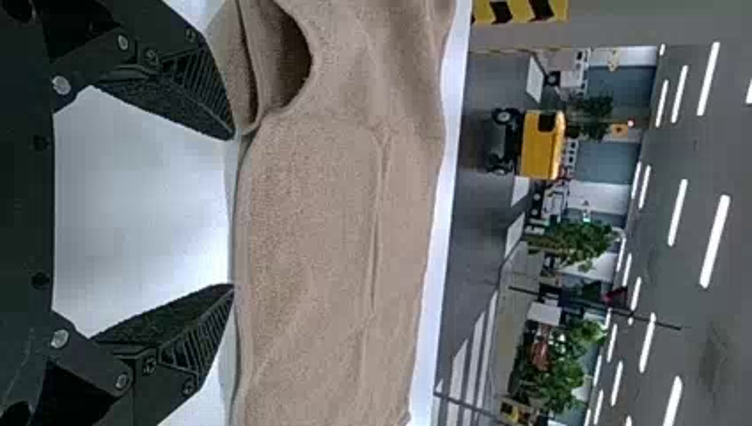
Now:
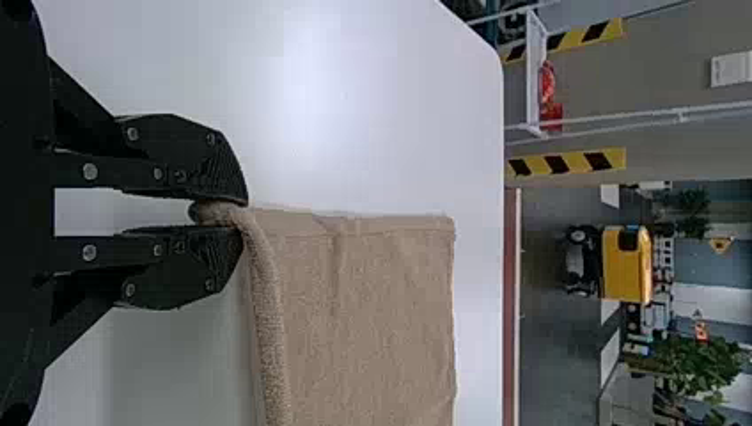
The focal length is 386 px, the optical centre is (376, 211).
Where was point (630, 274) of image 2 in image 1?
[543, 153]
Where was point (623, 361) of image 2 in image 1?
[524, 240]
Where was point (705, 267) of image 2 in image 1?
[598, 165]
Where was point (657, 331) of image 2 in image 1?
[553, 216]
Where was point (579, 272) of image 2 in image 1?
[499, 154]
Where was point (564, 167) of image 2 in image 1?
[508, 15]
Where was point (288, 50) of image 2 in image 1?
out of view
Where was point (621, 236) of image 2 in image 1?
[541, 118]
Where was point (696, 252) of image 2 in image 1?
[593, 153]
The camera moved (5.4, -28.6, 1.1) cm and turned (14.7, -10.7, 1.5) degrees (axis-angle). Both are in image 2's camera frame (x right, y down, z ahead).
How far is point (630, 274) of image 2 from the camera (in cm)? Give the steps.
Match in image 1: (543, 153)
Lens distortion: small
Corrected for the turn = (543, 153) rotated by (-14.7, 10.7, -1.5) degrees = (635, 246)
Disparity in y = 246 - 274 = -28 px
Pixels from centre = 246 - 211 = 35 px
Depth = (focal length × move down - pixels from centre × move ahead) / disparity = (386 × (-28.6) - 35 × 1.1) / (-28) = (-11039.6 - 38.5) / (-28) = -11078.1 / (-28) = 395.6 cm
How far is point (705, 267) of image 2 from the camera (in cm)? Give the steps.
Match in image 1: (598, 165)
Lens distortion: small
Corrected for the turn = (598, 165) rotated by (-14.7, 10.7, -1.5) degrees = (707, 258)
Disparity in y = 258 - 267 = -9 px, too small to triangulate
Estimated depth ≈ 989.4 cm
